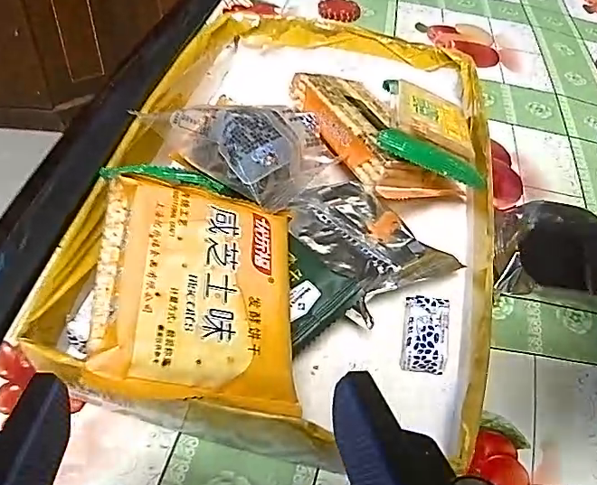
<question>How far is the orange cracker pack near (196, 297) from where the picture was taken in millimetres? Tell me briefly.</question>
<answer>I'd estimate 203 mm.</answer>
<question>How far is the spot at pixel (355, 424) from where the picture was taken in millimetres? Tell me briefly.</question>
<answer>I'd estimate 104 mm.</answer>
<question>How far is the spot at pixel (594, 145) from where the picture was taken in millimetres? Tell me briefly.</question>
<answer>I'd estimate 375 mm.</answer>
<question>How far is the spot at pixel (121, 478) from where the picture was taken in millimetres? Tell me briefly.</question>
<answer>I'd estimate 206 mm.</answer>
